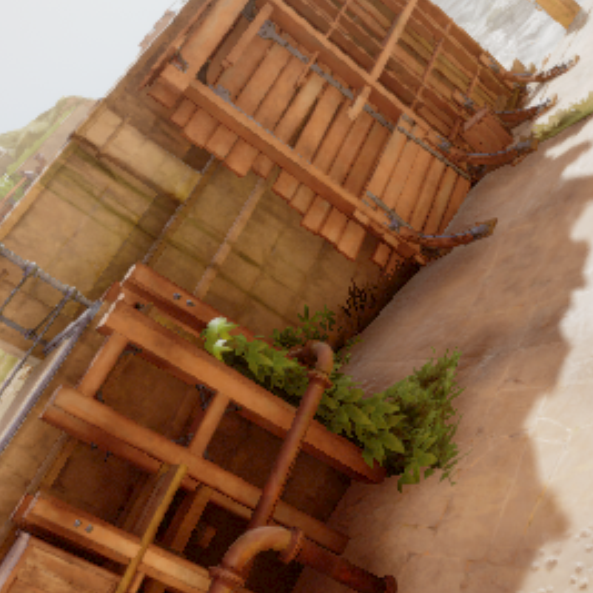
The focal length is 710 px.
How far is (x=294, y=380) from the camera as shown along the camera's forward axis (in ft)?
22.2

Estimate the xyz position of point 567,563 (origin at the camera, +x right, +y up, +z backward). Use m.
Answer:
(1.89, -1.81, -4.96)

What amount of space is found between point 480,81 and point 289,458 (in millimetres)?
8533

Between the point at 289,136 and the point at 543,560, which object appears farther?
the point at 289,136

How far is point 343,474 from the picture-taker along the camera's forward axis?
7007 millimetres

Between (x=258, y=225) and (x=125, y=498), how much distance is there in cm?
431

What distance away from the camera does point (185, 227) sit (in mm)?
8964

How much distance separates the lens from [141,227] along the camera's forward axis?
8.80m

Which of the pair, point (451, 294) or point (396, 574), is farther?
point (451, 294)

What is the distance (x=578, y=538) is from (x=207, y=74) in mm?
7173

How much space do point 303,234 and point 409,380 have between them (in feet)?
9.42

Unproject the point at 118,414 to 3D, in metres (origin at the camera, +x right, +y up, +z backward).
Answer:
(-1.32, -0.86, -5.90)

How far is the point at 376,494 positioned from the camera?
6795 mm

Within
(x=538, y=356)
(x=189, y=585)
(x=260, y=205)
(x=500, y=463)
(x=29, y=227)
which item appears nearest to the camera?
(x=189, y=585)

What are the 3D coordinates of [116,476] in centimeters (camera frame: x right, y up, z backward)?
(-136, -136, -611)

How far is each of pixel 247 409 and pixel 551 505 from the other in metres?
2.63

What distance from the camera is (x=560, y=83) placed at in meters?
11.1

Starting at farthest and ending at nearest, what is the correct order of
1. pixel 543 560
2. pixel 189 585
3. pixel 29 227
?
pixel 29 227 → pixel 189 585 → pixel 543 560

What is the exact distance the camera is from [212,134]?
9.32 meters

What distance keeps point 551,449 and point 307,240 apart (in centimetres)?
489

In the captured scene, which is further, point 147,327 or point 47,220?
point 47,220

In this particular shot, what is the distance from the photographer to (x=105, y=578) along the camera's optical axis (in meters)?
5.25

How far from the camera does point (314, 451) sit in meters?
6.76
